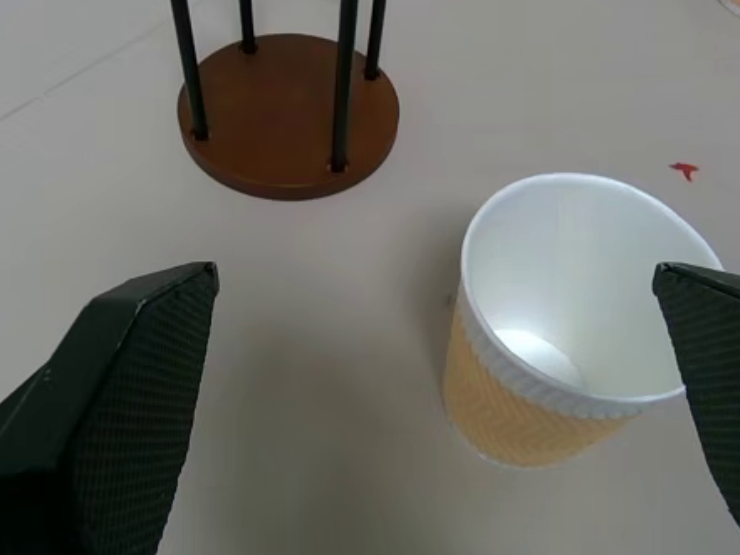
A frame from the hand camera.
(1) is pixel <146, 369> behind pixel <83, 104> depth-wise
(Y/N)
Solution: N
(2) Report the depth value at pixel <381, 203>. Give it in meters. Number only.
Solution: 0.292
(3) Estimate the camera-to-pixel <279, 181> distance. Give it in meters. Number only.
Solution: 0.282
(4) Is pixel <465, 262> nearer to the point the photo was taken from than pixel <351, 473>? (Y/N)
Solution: Y
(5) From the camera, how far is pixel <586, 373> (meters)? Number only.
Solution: 0.234
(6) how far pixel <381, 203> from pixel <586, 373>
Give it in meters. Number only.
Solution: 0.113
